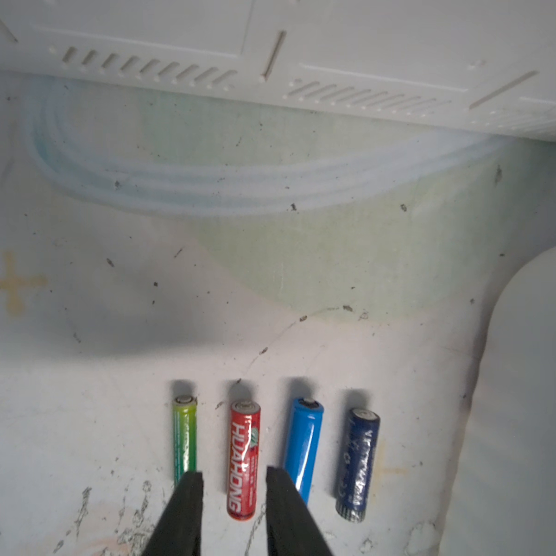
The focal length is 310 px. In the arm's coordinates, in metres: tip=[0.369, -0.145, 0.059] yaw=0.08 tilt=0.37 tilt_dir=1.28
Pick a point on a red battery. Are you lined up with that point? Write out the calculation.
Red battery: at (243, 447)
Going straight down, the gripper lands at: (221, 399)
Error right in the picture: about 0.009 m
Error up in the picture: about -0.016 m
Picture right, in the arm's axes = (cos(yaw), sin(yaw)) = (cos(0.08), sin(0.08)) = (0.997, 0.080)
Picture up, in the arm's axes = (-sin(yaw), cos(yaw)) = (-0.080, 0.997)
Move = error right * picture right + error up * picture up = 0.009 * (0.997, 0.080) + (-0.016) * (-0.080, 0.997) = (0.010, -0.015) m
Goal = tip + move = (0.369, -0.145) + (0.010, -0.015) = (0.379, -0.160) m
Distance to move = sqrt(0.010^2 + (-0.015)^2) = 0.018 m
Lined up (within 0.02 m)? 0.018 < 0.02, so yes
